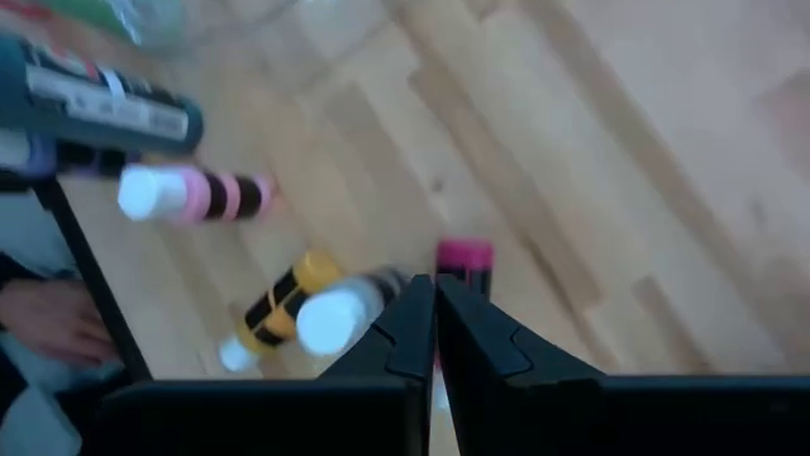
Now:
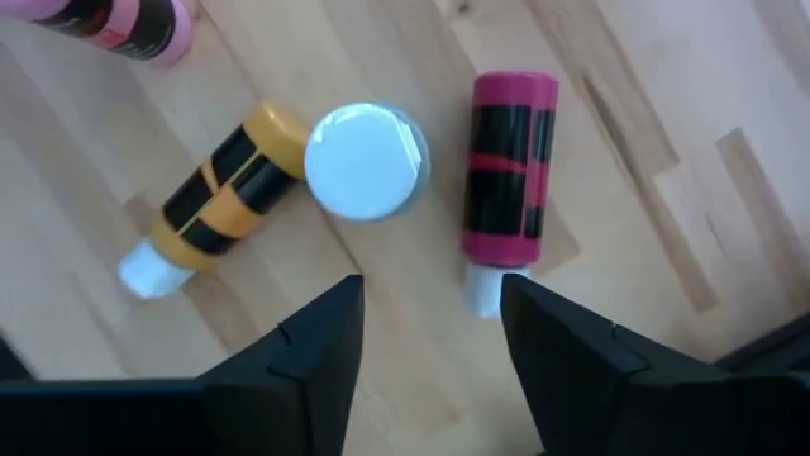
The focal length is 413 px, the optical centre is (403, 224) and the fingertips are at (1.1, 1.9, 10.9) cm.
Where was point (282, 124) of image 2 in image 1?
[313, 269]
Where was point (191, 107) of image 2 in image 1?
[268, 246]
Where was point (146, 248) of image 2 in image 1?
[234, 339]
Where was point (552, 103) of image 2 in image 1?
[489, 261]
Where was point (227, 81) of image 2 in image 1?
[289, 231]
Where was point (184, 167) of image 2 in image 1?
[261, 284]
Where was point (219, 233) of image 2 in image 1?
[274, 335]
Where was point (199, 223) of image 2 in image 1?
[263, 328]
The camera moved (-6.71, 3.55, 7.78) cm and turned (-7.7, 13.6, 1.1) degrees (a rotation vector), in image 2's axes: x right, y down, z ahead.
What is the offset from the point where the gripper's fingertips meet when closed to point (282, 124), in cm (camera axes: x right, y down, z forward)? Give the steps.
In image 1: (313, 269)
Lens distortion: small
With the camera's turn undone = (313, 269) rotated by (7.7, -13.6, -1.1) degrees = (204, 217)
Parallax in y = 217 − 124 = 93 px
Pixels from centre = 217 − 224 = -7 px
Depth = (focal length × move down − pixels from centre × move ahead) / parallax = (413 × 3.55 − (-7) × 7.78) / 93 = (1466.15 − (-54.46)) / 93 = 1520.61 / 93 = 16.4 cm
Right of the camera = (x − centre x) × depth / focal length = (282 − 403) × 16.4 / 413 = -4.8 cm
Down from the camera = (y − centre y) × depth / focal length = (124 − 224) × 16.4 / 413 = -4.0 cm
Offset = (right, down, depth) − fingertips = (-4.8, -4.0, 16.4) − (1.1, 1.9, 10.9) = (-5.9, -5.9, 5.5) cm
Between the fingers? no
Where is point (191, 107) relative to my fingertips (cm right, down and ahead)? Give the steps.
In image 1: (268, 246)
Lens distortion: small
With the camera's turn undone = (268, 246) rotated by (7.7, -13.6, -1.1) degrees = (147, 193)
Parallax in y = 193 − 107 = 86 px
Pixels from centre = 193 − 224 = -31 px
Depth = (focal length × move down − pixels from centre × move ahead) / parallax = (413 × 3.55 − (-31) × 7.78) / 86 = (1466.15 − (-241.18)) / 86 = 1707.33 / 86 = 19.9 cm
Right of the camera = (x − centre x) × depth / focal length = (191 − 403) × 19.9 / 413 = -10.2 cm
Down from the camera = (y − centre y) × depth / focal length = (107 − 224) × 19.9 / 413 = -5.6 cm
Offset = (right, down, depth) − fingertips = (-10.2, -5.6, 19.9) − (1.1, 1.9, 10.9) = (-11.3, -7.5, 9.0) cm
Between the fingers? no
